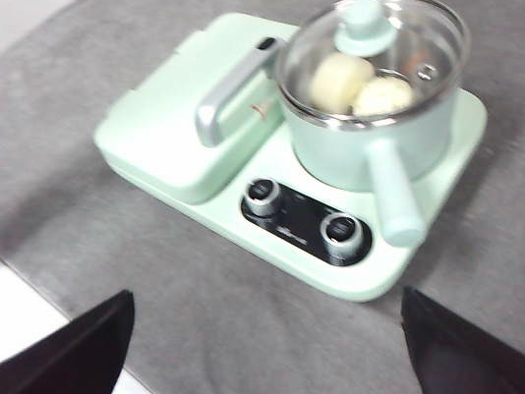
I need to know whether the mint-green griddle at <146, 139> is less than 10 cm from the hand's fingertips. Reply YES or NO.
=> NO.
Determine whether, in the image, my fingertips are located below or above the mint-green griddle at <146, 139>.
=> Below.
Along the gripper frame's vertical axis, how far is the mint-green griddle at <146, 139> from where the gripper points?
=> 3.7 cm down.
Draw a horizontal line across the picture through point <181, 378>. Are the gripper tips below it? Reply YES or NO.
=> NO.
